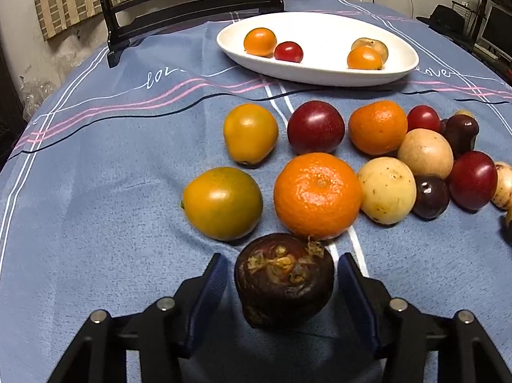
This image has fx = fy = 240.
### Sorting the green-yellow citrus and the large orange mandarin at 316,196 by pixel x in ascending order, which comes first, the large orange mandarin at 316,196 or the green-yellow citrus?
the green-yellow citrus

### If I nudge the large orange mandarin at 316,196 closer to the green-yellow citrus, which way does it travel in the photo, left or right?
left

